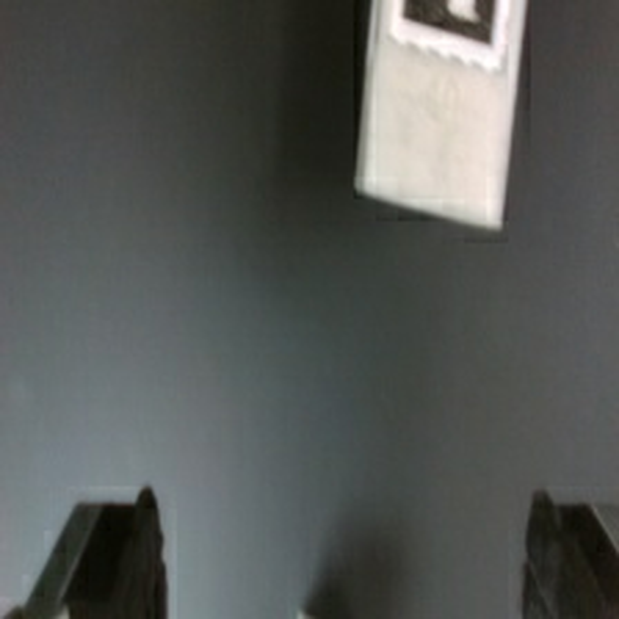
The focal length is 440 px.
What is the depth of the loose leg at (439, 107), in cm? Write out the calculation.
Actual size ≈ 3.4 cm
Edge pixels: (358, 99), (512, 116)
Apparent size = √((512 - 358)² + (116 - 99)²) = 155 px
Distance from the camera = focal length · actual size / apparent size = 440 · 3.4 / 155 = 9.7 cm
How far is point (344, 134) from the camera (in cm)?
12.8
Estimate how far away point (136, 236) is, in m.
0.133
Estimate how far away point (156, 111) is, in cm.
13.0
